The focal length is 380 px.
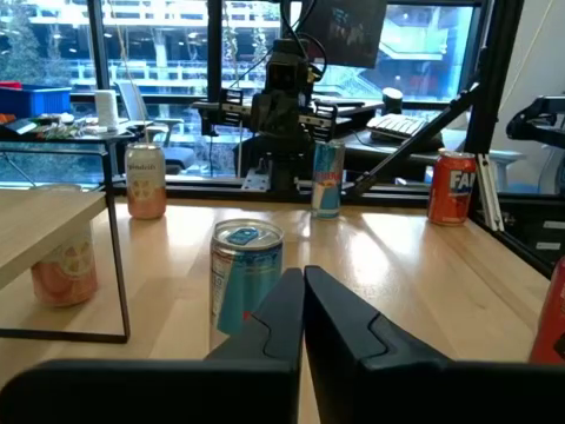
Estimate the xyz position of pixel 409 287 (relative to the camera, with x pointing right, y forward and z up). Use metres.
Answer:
(0.154, 0.473, -0.093)

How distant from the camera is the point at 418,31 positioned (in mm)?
3211

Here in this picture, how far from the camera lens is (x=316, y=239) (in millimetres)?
596

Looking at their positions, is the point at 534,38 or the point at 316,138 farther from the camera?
the point at 534,38

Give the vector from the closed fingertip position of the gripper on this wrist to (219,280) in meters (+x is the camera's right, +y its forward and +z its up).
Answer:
(-0.047, 0.147, -0.026)

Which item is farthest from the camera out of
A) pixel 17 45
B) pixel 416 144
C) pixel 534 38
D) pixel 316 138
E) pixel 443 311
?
pixel 17 45

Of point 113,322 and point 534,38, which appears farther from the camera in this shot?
point 534,38

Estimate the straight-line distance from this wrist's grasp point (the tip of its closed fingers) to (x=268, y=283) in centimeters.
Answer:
14.8

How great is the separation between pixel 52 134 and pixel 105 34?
1496 millimetres

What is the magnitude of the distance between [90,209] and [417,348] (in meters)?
0.265

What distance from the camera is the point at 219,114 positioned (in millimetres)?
599

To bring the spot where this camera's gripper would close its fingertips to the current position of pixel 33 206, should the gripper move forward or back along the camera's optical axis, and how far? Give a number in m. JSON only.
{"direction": "forward", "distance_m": 0.151}

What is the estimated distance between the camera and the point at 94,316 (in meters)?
0.381

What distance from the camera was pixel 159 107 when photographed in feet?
10.618

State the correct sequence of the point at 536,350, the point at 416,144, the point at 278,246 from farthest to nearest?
the point at 416,144, the point at 536,350, the point at 278,246

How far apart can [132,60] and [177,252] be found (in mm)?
3100

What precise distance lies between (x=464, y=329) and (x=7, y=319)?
46.5 centimetres

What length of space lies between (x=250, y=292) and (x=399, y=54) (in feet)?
11.344

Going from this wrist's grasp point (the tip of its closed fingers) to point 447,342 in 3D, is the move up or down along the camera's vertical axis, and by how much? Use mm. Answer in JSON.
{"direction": "down", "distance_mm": 107}

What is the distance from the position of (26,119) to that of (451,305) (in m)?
2.519

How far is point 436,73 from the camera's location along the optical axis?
3335 millimetres

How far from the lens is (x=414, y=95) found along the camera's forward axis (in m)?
3.385

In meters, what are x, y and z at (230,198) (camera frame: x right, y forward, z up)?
(-0.106, 0.764, 0.027)

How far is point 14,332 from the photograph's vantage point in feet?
1.139

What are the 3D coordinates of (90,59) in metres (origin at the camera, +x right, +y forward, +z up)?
(-1.598, 3.071, 1.265)

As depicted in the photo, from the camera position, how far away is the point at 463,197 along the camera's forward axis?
0.661 metres

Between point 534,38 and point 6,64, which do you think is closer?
point 534,38
